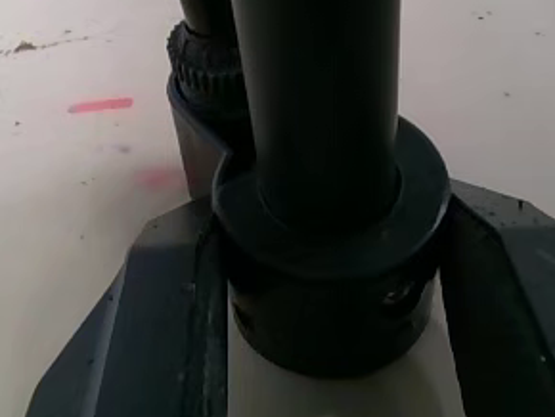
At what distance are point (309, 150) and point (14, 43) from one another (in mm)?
92

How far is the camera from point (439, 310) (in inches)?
4.20

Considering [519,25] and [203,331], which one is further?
[519,25]

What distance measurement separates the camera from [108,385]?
64mm

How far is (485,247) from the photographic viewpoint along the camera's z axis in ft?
0.259

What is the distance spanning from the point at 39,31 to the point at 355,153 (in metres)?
0.094

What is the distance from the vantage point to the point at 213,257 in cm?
8.2

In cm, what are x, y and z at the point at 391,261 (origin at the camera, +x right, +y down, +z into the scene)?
(1.2, 0.5, 8.1)

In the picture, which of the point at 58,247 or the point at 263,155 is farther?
the point at 58,247

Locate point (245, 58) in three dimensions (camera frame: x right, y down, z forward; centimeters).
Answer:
(-0.3, -1.5, 7.3)

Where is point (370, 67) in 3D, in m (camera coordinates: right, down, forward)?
(0.009, -0.013, 0.070)

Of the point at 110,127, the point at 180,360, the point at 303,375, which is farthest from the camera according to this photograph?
the point at 110,127

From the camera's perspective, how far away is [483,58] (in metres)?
0.138

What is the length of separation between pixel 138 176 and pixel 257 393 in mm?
41

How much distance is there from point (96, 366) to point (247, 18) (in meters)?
0.034

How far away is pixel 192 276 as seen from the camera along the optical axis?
7.3 cm

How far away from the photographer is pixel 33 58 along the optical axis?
0.141 metres

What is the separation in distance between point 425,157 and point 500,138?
0.043 metres

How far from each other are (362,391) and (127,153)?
0.055 m

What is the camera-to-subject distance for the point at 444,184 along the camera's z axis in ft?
0.284

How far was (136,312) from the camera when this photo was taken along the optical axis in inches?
2.73

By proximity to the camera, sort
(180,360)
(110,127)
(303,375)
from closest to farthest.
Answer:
1. (180,360)
2. (303,375)
3. (110,127)

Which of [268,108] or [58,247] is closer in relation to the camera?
[268,108]
